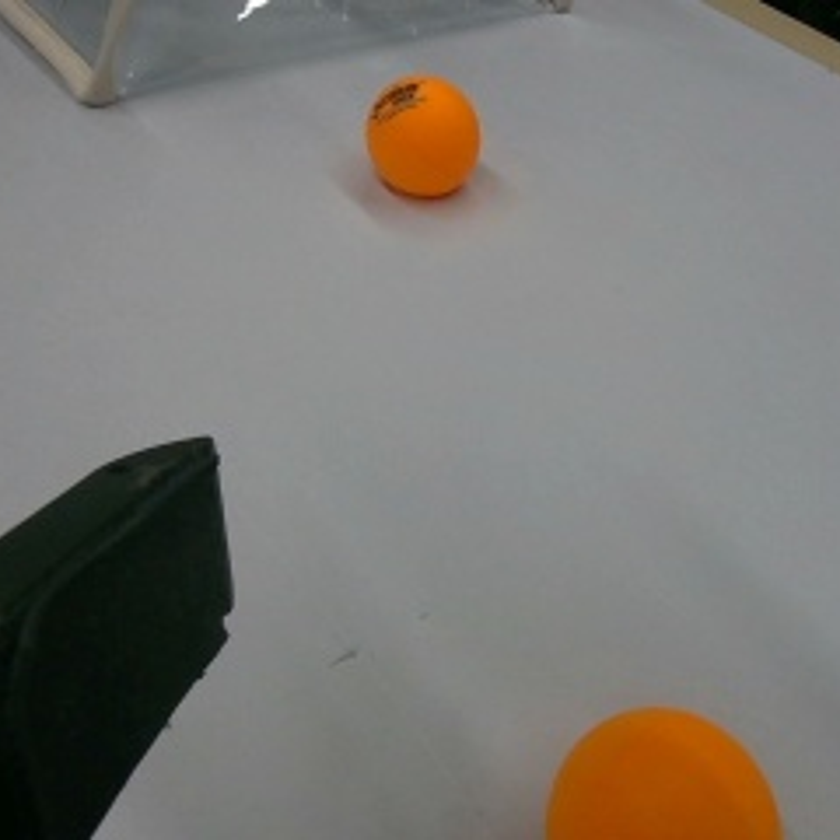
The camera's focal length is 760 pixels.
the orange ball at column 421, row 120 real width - 38 mm.
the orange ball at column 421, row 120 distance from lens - 250 mm.
